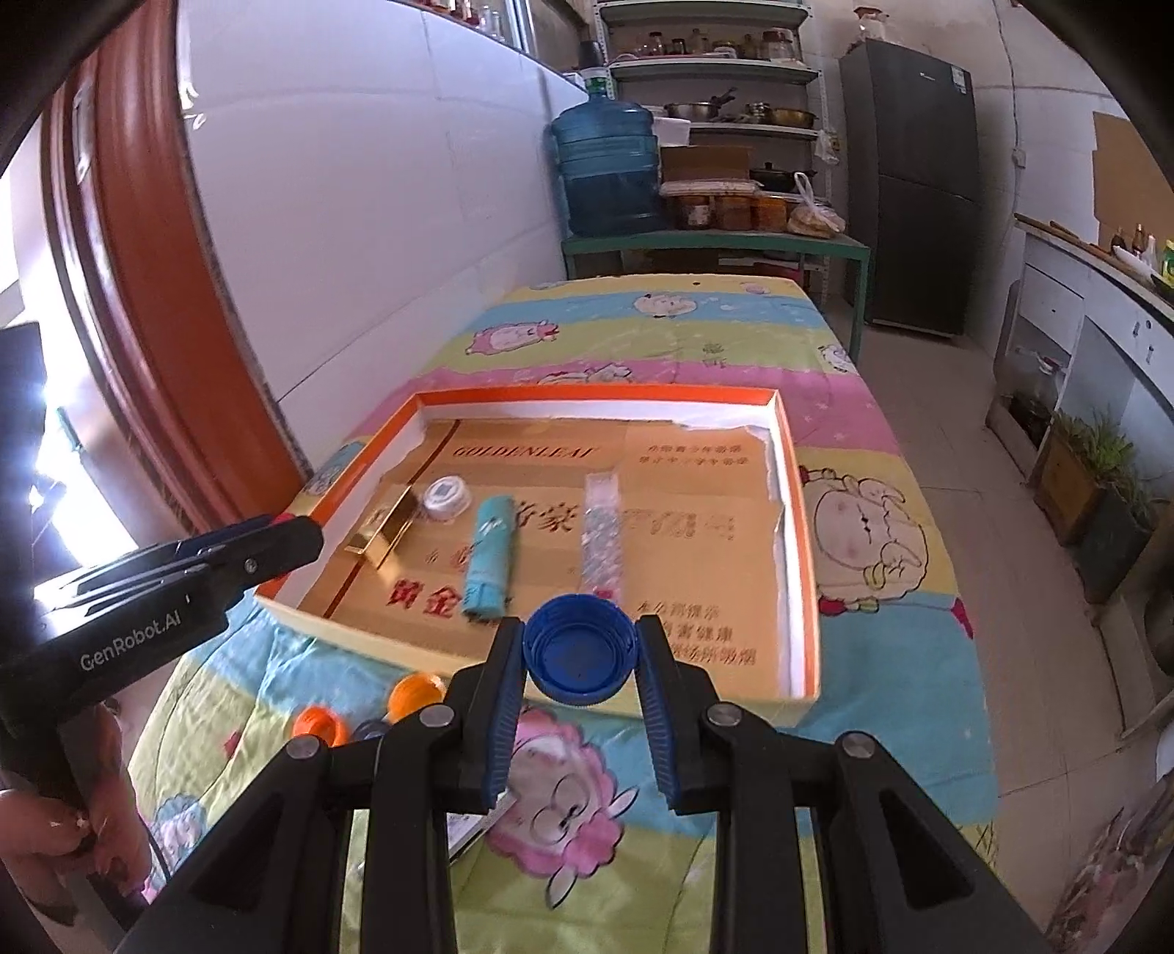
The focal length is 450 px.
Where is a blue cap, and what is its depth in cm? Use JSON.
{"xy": [577, 641], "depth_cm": 11.8}
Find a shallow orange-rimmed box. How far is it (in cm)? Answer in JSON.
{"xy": [690, 405], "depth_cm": 31.7}
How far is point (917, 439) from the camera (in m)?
1.076
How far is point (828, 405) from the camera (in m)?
0.332
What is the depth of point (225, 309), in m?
0.250
